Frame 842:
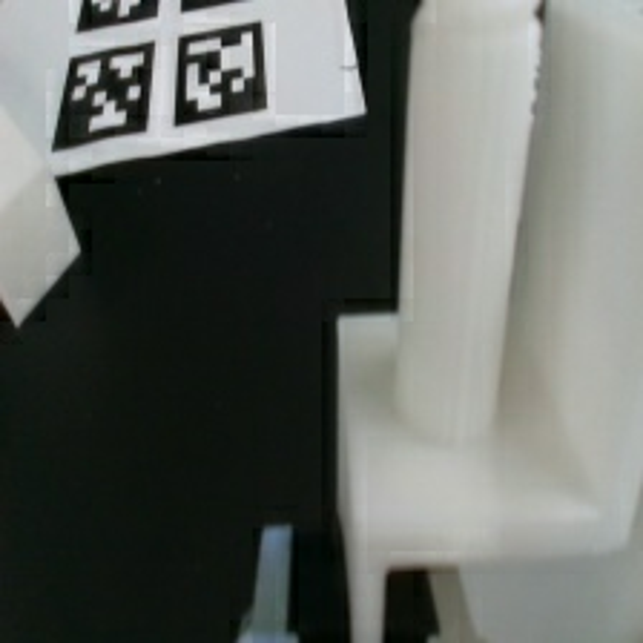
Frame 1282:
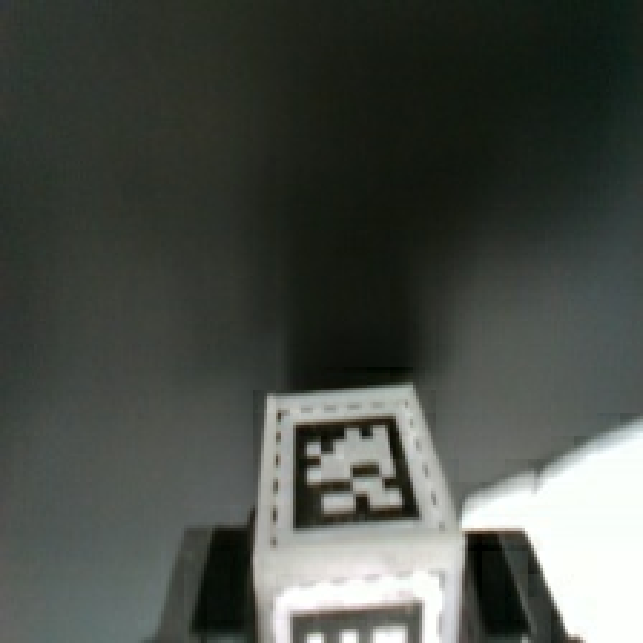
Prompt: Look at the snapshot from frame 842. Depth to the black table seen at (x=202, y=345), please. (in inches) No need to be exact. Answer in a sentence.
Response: Seen from the camera, the black table seen at (x=202, y=345) lies at a depth of 7 inches.

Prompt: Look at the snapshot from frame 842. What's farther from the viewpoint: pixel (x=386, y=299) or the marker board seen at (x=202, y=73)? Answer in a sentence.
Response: As for pixel (x=386, y=299) and the marker board seen at (x=202, y=73), the farther away is the marker board seen at (x=202, y=73).

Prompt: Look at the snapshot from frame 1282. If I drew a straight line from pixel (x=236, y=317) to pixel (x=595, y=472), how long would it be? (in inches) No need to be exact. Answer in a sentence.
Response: The direct distance between pixel (x=236, y=317) and pixel (x=595, y=472) works out to 3 inches.

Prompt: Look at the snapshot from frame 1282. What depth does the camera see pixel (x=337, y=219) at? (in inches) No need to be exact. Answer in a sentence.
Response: The scene depth at pixel (x=337, y=219) is 4 inches.

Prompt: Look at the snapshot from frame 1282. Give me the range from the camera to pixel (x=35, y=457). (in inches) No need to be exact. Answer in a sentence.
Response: By my estimate, pixel (x=35, y=457) is 4 inches from the camera.

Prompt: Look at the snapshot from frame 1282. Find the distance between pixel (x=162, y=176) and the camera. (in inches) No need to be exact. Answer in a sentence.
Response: The depth of pixel (x=162, y=176) is 4 inches.

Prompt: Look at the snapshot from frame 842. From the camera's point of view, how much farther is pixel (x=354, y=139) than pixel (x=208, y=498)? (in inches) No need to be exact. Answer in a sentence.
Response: The distance from the camera to pixel (x=354, y=139) exceeds that to pixel (x=208, y=498) by 3 inches.

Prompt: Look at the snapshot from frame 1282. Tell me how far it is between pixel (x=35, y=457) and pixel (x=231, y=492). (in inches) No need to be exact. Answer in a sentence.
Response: In the real scene, pixel (x=35, y=457) and pixel (x=231, y=492) are separated by 2 inches, point to point.

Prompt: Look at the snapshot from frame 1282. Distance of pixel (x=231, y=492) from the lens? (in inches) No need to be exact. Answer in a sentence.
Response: The z-distance from the camera to pixel (x=231, y=492) is 4 inches.

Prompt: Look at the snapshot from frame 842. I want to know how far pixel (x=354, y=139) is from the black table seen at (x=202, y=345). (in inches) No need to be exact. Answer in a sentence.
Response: The actual distance between pixel (x=354, y=139) and the black table seen at (x=202, y=345) is close to 4 inches.

